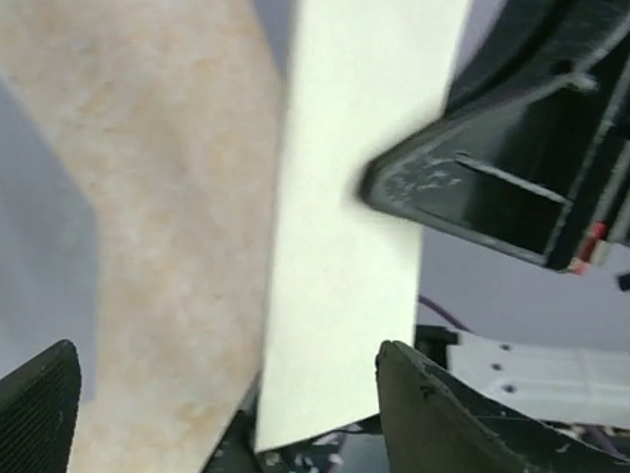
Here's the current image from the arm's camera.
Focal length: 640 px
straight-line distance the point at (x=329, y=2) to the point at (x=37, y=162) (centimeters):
27.9
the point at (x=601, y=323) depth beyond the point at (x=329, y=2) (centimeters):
66.6
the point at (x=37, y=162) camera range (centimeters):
38.4
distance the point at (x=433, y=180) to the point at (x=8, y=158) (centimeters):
27.1
